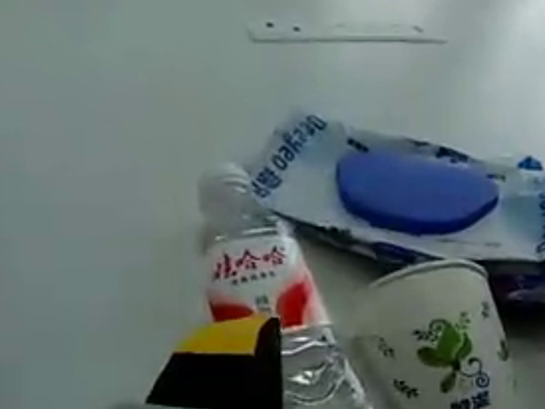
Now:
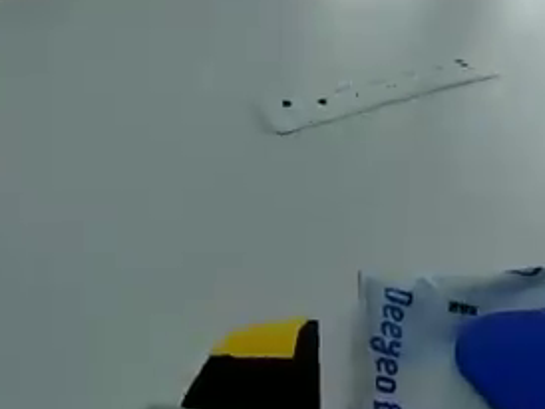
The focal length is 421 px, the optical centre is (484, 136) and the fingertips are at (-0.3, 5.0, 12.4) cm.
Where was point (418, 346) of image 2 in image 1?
[315, 154]
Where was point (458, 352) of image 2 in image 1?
[340, 163]
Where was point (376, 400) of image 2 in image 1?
[267, 167]
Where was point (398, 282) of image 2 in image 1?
[320, 115]
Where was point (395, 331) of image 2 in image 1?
[302, 137]
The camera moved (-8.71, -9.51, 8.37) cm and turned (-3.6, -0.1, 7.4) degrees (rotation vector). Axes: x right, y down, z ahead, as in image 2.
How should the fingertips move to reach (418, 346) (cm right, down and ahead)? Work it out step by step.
Match in image 1: (315, 154)
Lens distortion: too large to triangulate
Estimated depth ≈ 19.1 cm
Right of the camera ≈ -3.3 cm
Down from the camera ≈ 10.6 cm
Offset = (right, down, depth) − fingertips = (-3.3, 10.6, 19.1) − (-0.3, 5.0, 12.4) = (-3.0, 5.6, 6.7) cm
Would closing now pinch that exact spot? no
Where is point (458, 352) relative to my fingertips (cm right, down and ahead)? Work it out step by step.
Match in image 1: (340, 163)
Lens distortion: too large to triangulate
Estimated depth ≈ 19.3 cm
Right of the camera ≈ -1.3 cm
Down from the camera ≈ 11.0 cm
Offset = (right, down, depth) − fingertips = (-1.3, 11.0, 19.3) − (-0.3, 5.0, 12.4) = (-1.0, 6.0, 6.9) cm
Would closing now pinch that exact spot? no
